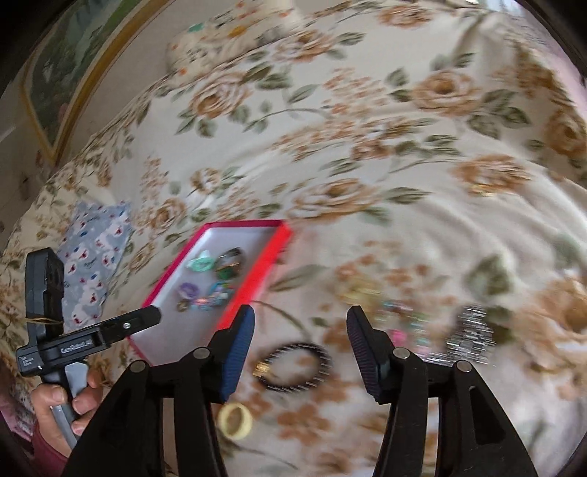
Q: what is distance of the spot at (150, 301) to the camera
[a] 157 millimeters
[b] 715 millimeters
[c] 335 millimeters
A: [c]
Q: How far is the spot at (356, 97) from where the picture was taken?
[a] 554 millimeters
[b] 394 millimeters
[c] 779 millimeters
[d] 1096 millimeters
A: [b]
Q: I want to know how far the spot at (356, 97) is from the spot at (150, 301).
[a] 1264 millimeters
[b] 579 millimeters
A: [b]
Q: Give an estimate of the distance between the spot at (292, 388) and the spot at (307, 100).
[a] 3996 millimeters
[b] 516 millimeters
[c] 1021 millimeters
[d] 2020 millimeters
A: [b]
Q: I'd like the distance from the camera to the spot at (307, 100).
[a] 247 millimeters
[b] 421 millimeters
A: [b]
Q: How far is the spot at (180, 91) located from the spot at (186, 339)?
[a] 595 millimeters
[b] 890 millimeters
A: [a]
